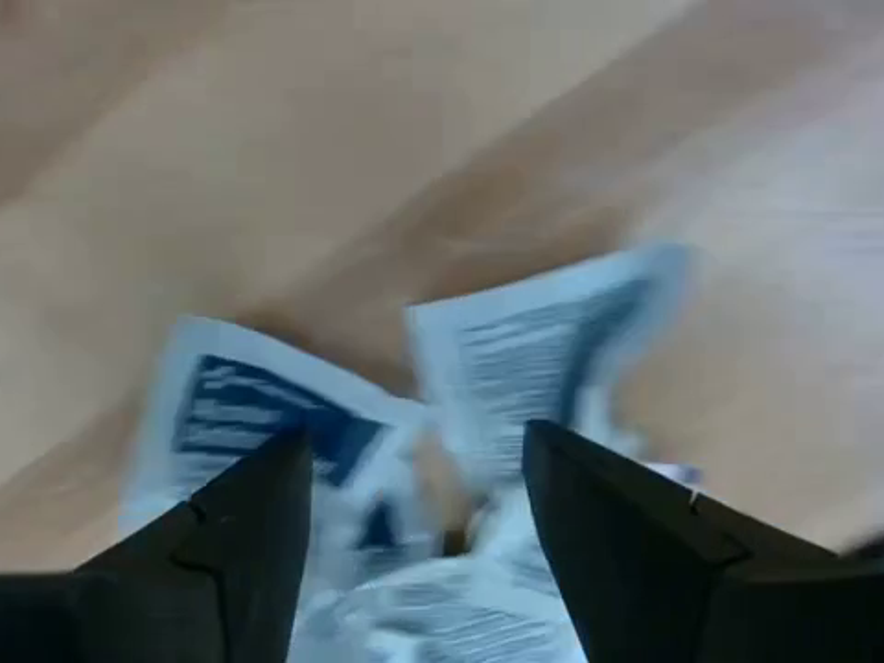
Distance from the claw tips to the small white packet at (527, 347) is estimated at 0.027 metres.
